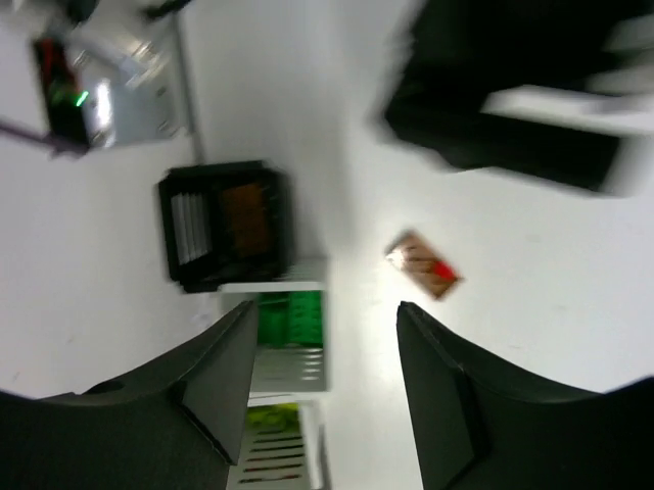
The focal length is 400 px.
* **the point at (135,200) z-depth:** 36.8 centimetres
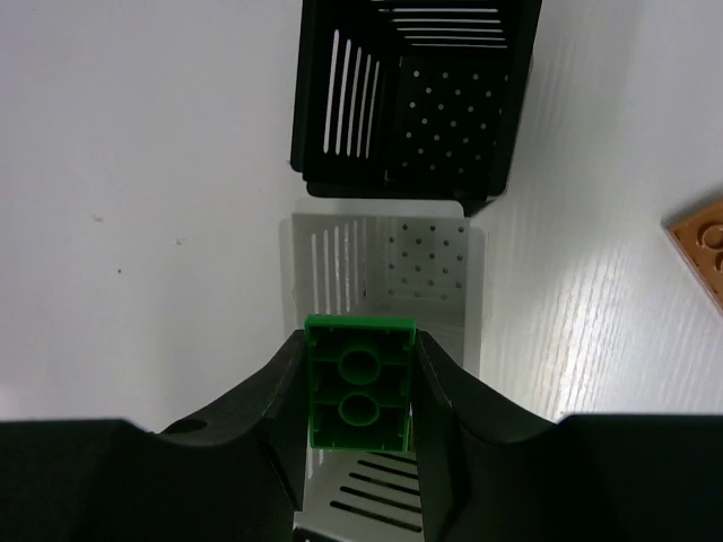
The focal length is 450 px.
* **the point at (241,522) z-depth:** 6.4 centimetres
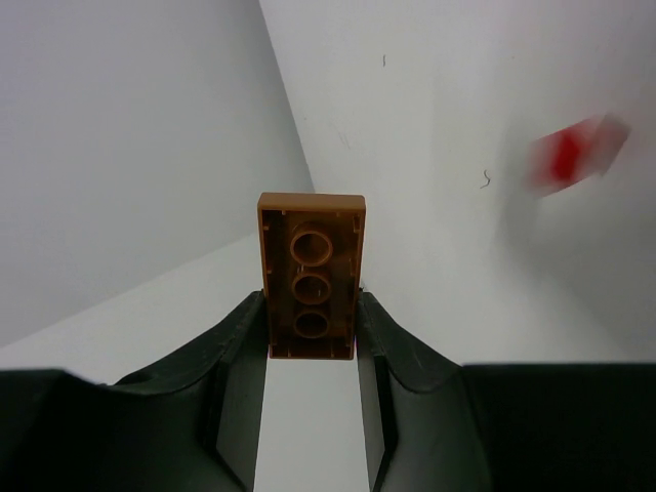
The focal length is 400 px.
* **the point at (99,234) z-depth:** 69.4 centimetres
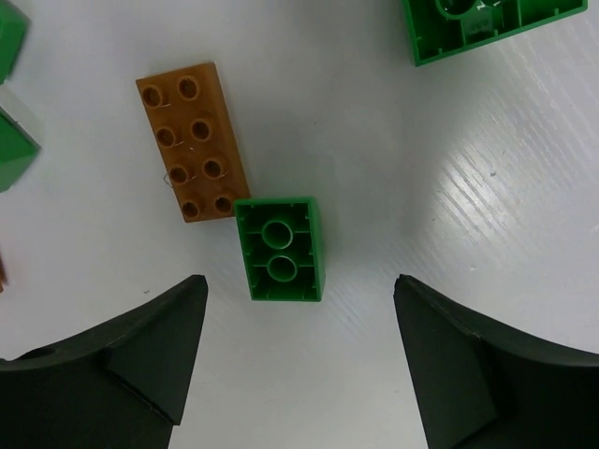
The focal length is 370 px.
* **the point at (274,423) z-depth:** 23.3 centimetres
